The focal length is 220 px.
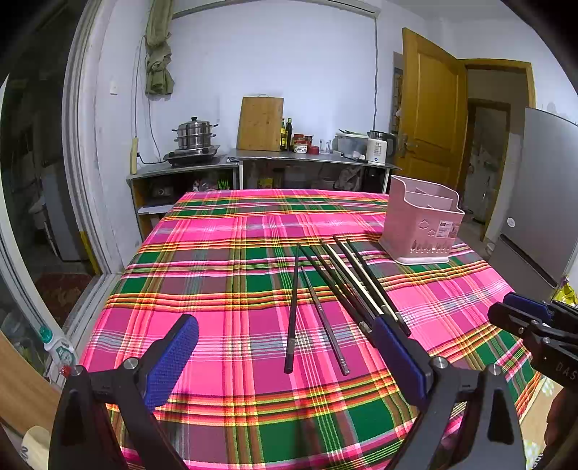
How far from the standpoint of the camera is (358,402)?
0.164 meters

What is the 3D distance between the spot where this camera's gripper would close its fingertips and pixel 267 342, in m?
0.113

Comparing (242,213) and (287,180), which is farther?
(287,180)

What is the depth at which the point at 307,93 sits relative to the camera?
4.624ft

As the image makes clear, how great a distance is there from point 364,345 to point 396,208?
260 millimetres

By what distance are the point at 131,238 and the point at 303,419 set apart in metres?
1.527

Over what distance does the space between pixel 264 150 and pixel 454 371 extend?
1711 mm

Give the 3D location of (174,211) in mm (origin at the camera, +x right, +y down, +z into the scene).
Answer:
(-289, -107, 517)

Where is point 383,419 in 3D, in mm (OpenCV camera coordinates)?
(89, 153, 146)

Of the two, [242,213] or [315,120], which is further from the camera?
[315,120]

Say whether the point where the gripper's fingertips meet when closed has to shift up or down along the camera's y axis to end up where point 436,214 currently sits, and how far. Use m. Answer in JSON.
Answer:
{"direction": "up", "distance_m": 0.100}

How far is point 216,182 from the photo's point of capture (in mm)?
1292

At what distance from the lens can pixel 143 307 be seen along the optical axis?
242 millimetres

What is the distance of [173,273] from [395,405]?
336mm

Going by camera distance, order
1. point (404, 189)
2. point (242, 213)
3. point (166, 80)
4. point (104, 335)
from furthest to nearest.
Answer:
point (166, 80)
point (242, 213)
point (404, 189)
point (104, 335)

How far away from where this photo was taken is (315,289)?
0.302m

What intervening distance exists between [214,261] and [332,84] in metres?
1.788

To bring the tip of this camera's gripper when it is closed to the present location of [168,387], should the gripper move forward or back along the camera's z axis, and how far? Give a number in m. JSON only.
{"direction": "back", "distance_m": 0.064}

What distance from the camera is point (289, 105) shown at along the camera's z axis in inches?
57.00

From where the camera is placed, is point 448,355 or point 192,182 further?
point 192,182

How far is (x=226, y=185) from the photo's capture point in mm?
1295

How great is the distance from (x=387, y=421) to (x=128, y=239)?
5.109 feet

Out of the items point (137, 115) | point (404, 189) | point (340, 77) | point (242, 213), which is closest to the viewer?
point (404, 189)

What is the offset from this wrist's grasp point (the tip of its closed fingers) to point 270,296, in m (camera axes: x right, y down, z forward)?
(-0.021, 0.022, 0.156)

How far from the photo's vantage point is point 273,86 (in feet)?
4.426

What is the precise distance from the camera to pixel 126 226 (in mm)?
1151

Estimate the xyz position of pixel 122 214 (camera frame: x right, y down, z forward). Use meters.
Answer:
(-1.015, -0.235, 1.088)
